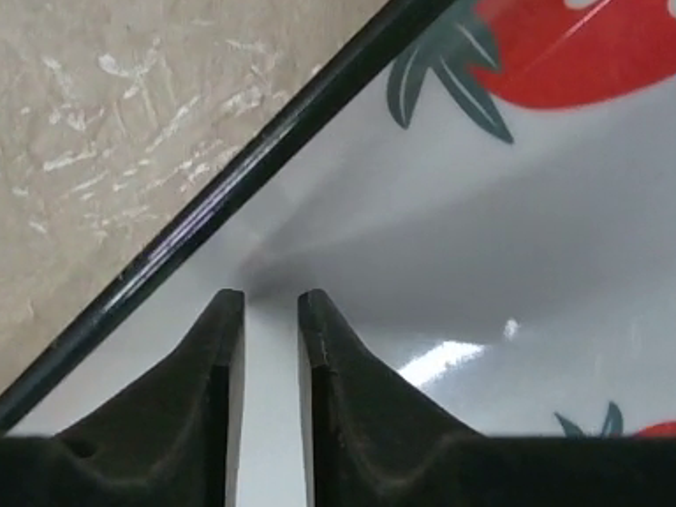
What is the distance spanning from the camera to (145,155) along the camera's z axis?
0.148 meters

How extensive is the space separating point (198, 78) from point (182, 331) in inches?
2.19

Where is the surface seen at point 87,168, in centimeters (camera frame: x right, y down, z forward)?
(-5.2, -1.8, 15.2)

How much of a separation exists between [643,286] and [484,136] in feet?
0.129

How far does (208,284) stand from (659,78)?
9.1 cm

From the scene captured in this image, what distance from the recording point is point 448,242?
0.143m

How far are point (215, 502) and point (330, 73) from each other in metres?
0.077

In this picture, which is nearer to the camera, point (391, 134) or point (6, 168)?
point (391, 134)

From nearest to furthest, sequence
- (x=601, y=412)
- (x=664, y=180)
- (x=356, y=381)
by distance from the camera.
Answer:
(x=356, y=381) → (x=664, y=180) → (x=601, y=412)

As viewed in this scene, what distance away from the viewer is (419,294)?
5.84 inches

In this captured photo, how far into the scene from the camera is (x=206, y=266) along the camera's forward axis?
0.155m

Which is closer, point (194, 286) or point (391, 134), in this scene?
point (391, 134)

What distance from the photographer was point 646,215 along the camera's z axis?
13.3 cm

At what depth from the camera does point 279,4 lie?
0.131 metres

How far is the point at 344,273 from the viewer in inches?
5.88

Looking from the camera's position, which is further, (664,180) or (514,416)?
(514,416)

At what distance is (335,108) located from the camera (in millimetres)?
135

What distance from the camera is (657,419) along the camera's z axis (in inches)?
5.89

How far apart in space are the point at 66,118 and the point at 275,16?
0.049 m

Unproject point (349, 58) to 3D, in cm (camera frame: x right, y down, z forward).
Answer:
(0.2, -3.4, 13.1)

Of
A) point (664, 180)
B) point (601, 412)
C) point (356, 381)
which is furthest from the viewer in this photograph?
point (601, 412)

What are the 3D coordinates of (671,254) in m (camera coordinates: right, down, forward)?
(0.057, 0.000, 0.136)
